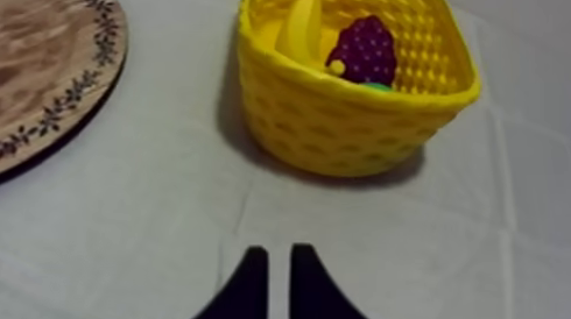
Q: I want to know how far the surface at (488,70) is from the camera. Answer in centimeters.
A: 50.1
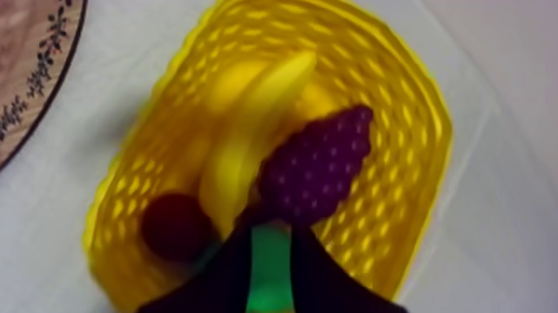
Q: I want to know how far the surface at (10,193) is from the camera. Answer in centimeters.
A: 20.0
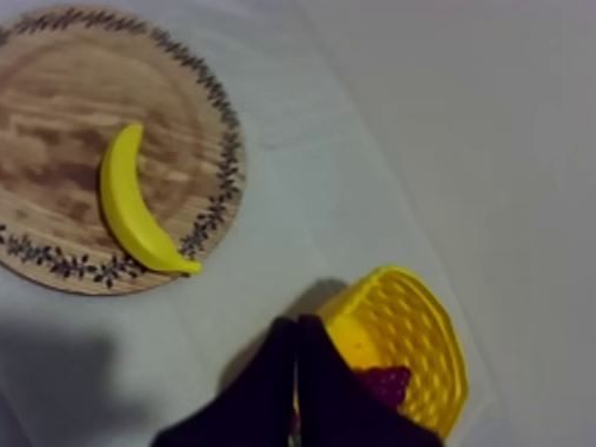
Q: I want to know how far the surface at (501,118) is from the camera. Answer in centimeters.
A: 51.5
